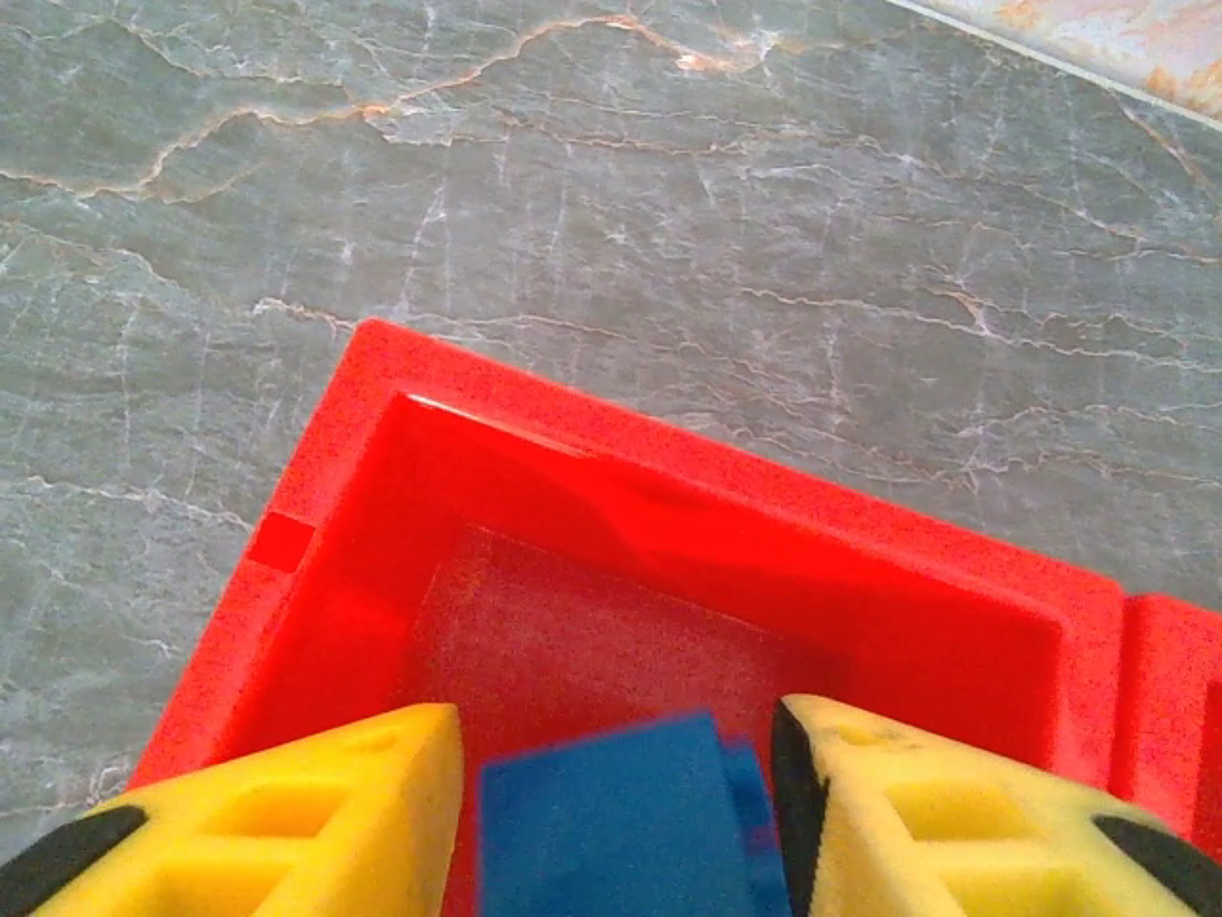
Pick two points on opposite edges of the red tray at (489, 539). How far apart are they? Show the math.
Actual span ≈ 13.5 cm
Edges: (244, 552), (1208, 613)
Apparent span = √((1208 - 244)² + (613 - 552)²) = 966 px
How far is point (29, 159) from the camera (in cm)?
20.0
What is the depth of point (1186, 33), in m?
0.246
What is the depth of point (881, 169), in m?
0.223
